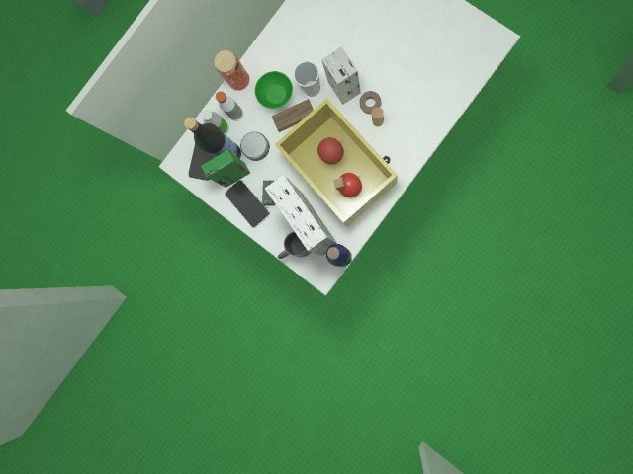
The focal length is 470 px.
> In this picture, how far from the camera is the can at pixel [255, 146] (metres)? Leave out the unit.
1.45
> In this picture, how far from the camera is pixel [306, 166] (metres)? Leave out the unit.
1.45
> In this picture, how far from the camera is the bottle at pixel [229, 106] (metres)? Leave out the unit.
1.39
> In this picture, how far from the camera is the mug at pixel [293, 247] (metres)? Leave out the unit.
1.43
> In this picture, how far from the camera is the cup at pixel [308, 77] (metres)? Leave out the unit.
1.45
> In this picture, how far from the camera is pixel [365, 110] (metres)? Leave out the unit.
1.42
